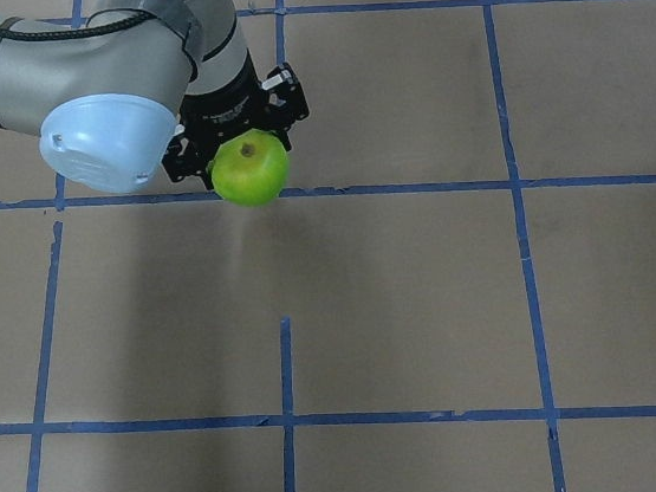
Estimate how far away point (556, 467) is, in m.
0.755
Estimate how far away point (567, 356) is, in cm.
79.8
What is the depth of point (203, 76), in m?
0.621
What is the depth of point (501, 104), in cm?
91.3
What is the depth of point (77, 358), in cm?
82.5
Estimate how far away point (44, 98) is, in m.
0.512
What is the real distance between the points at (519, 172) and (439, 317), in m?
0.185
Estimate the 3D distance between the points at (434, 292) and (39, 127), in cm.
45.8
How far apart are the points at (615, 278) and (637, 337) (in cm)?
6.3
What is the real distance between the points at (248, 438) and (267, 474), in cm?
3.8
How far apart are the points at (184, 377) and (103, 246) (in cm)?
16.8
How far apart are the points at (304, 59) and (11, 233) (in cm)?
38.0
